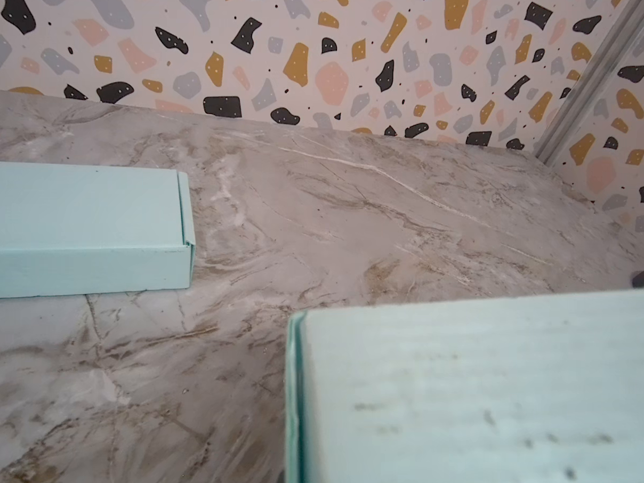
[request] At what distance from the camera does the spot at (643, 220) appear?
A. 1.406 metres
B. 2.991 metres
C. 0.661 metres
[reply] C
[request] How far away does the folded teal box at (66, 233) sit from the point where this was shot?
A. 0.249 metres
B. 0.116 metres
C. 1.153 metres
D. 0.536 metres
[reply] A
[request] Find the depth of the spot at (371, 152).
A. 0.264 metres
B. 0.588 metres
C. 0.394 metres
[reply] B
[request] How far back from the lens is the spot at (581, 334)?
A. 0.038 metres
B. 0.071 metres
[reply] B
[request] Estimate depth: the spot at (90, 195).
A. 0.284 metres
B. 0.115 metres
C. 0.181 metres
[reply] A
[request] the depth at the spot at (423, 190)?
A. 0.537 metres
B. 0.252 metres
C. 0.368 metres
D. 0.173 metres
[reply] A
